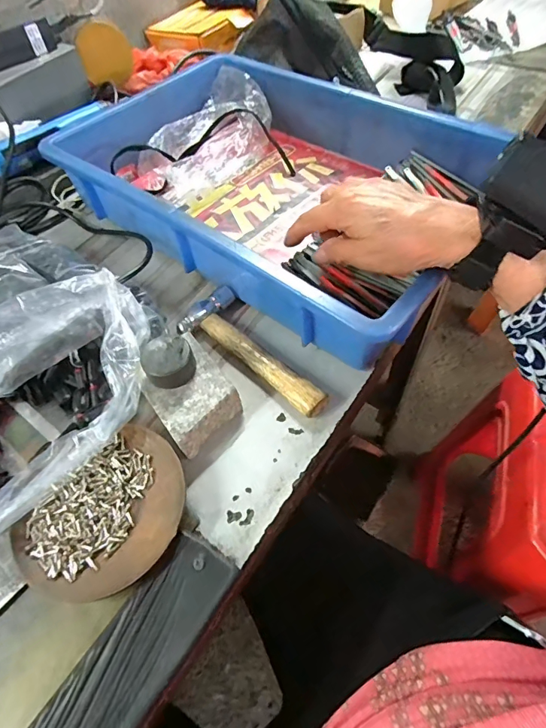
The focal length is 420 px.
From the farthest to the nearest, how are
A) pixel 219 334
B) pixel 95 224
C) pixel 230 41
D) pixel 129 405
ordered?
pixel 230 41 > pixel 95 224 > pixel 219 334 > pixel 129 405

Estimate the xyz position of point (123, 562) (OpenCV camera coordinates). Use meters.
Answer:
(-0.095, 0.127, 0.269)

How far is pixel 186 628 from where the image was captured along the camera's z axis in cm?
25.0

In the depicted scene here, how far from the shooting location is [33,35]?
51.5 cm

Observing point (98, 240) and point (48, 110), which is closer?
point (98, 240)

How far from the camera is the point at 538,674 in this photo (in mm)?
316

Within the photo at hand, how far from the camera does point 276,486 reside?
30.2cm

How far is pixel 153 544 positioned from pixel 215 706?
65.7 cm

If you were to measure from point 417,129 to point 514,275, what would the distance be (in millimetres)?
272

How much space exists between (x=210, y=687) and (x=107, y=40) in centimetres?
101.4

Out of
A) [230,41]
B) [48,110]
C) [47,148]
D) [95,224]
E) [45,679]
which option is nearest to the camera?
[45,679]

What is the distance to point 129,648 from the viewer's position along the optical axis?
9.55 inches

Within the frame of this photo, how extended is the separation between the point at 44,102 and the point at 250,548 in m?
0.612

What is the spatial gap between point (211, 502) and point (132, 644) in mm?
93

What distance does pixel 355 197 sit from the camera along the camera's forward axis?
29.4 cm

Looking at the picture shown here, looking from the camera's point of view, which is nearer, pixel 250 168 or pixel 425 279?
pixel 425 279

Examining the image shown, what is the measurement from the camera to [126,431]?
31.6 cm

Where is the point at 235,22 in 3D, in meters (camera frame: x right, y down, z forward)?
(-0.063, -0.568, 0.700)

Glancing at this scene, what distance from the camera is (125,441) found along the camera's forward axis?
1.034ft

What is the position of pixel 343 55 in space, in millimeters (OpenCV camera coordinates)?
(89, -392, 533)

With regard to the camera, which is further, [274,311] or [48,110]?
[48,110]

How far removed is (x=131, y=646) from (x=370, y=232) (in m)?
0.297

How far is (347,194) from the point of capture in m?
0.298
